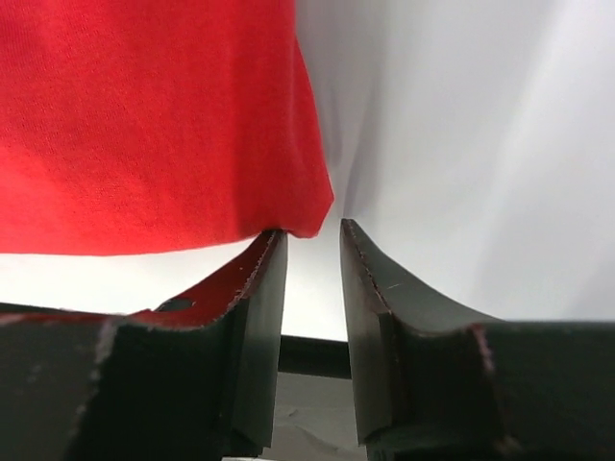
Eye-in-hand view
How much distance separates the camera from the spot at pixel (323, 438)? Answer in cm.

Approx. 23.8 cm

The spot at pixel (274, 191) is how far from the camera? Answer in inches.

Approx. 5.2 in

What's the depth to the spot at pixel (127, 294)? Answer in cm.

Approx. 19.4 cm

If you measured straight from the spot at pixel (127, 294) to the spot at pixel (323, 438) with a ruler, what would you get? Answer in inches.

Approx. 6.0 in

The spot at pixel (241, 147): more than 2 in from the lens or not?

Yep

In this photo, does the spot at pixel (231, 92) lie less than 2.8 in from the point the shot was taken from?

Nope

